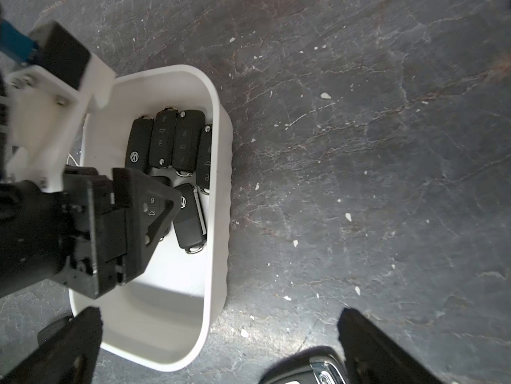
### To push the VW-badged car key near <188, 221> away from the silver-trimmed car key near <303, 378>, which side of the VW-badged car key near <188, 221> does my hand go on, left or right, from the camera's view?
right

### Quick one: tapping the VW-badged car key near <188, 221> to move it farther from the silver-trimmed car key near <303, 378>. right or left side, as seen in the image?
right

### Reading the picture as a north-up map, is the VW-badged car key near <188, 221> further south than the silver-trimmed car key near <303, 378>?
no

